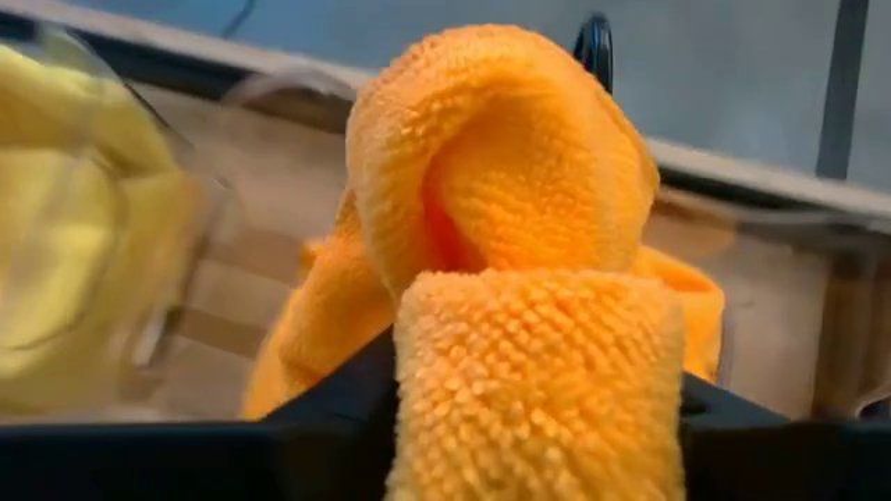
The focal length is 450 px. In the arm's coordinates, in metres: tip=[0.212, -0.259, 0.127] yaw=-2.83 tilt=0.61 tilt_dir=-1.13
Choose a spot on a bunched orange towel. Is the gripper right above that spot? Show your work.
Bunched orange towel: pixel (515, 166)
Going straight down, the gripper lands at: (497, 327)
Offset right in the image ~ 0.005 m
Offset up in the image ~ 0.028 m
Image right, in the arm's axes = (cos(yaw), sin(yaw)) = (cos(-2.83), sin(-2.83)) = (-0.952, -0.307)
Image up, in the arm's axes = (-sin(yaw), cos(yaw)) = (0.307, -0.952)
Move = offset right * image right + offset up * image up = 0.005 * (-0.952, -0.307) + 0.028 * (0.307, -0.952) = (0.004, -0.028) m
New position = tip + move = (0.212, -0.259) + (0.004, -0.028) = (0.216, -0.287) m
Length of the move = sqrt(0.004**2 + (-0.028)**2) = 0.028 m
Lined up (within 0.02 m)? 0.028 >= 0.02, so no
